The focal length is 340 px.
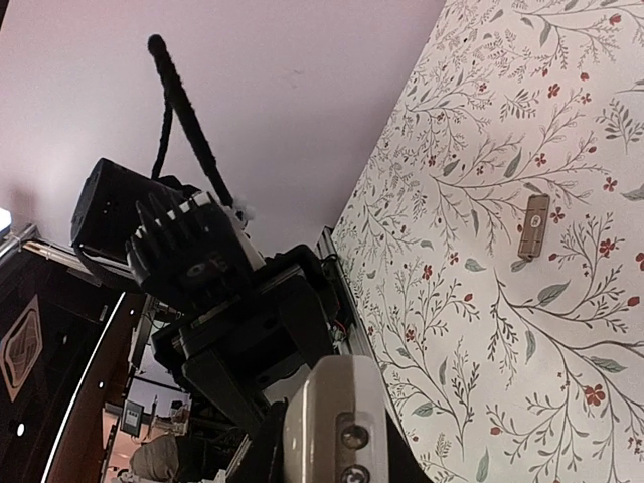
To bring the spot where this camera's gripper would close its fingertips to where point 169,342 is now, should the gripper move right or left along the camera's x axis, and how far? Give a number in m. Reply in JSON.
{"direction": "left", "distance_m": 0.081}

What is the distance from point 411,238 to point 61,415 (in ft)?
17.564

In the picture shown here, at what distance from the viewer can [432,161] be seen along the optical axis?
457mm

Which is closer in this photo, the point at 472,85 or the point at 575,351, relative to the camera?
the point at 575,351

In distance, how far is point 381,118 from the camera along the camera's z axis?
69.7cm

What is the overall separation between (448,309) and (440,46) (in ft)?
1.524

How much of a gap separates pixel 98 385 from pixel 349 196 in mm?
5106

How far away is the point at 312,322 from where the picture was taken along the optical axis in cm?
15.5

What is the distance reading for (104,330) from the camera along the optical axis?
437.0cm

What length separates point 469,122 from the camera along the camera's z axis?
39.6cm

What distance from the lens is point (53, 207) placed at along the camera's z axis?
0.661 m

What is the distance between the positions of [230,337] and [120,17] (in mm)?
708

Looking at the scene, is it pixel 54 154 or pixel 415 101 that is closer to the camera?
pixel 415 101

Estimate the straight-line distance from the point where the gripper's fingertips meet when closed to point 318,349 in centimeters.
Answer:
5.8

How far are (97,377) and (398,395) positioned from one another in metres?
5.294

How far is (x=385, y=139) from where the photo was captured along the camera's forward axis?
63.0 centimetres

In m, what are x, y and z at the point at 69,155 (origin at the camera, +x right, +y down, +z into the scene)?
(-0.573, -0.191, 0.614)

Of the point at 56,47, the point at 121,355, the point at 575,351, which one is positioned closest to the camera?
the point at 575,351

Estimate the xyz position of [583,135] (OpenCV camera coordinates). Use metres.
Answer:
(0.223, -0.090, 0.228)

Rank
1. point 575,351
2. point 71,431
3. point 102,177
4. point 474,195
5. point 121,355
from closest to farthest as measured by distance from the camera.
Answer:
point 102,177, point 575,351, point 474,195, point 71,431, point 121,355

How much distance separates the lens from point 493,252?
302 mm

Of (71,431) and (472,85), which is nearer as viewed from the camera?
(472,85)

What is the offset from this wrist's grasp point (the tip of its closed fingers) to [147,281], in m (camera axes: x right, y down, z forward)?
(-0.056, -0.040, 0.003)

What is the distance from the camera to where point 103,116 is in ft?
1.946

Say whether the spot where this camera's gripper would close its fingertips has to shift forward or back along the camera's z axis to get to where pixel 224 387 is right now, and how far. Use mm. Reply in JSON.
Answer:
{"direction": "forward", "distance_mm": 49}

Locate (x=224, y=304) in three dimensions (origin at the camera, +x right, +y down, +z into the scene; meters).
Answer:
(-0.049, 0.032, 0.165)

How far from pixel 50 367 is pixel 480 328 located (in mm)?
5426
